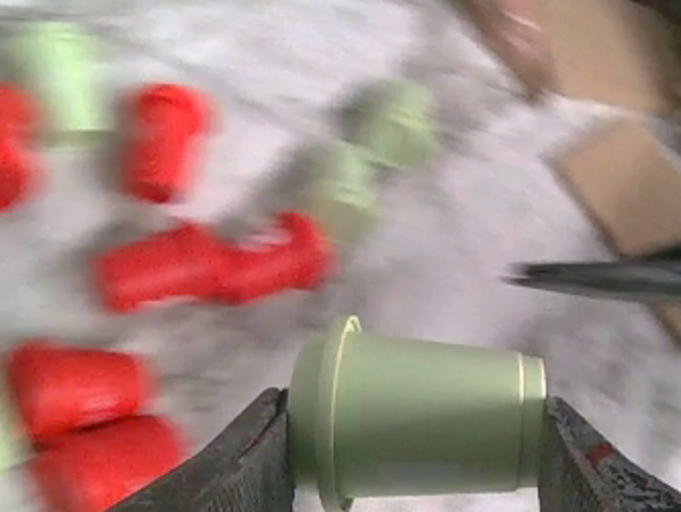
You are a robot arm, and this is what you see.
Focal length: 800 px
1. If I put my fingers on the right side of the red pod located at <66, 388>, from the camera's view, are they between the red pod located at <66, 388> and the green pod located at <393, 414>?
yes
2. If the green pod located at <393, 414> were put where the red pod located at <66, 388> is and the red pod located at <66, 388> where the green pod located at <393, 414> is, would the red pod located at <66, 388> be moving toward the camera?
yes
3. For a time-of-flight sensor at the lens, would the red pod located at <66, 388> or the green pod located at <393, 414> return its echo later? Answer the green pod located at <393, 414> or the red pod located at <66, 388>.
the red pod
4. Which direction word would mislead someone about where the green pod located at <393, 414> is relative to the red pod located at <66, 388>, left or right?
left
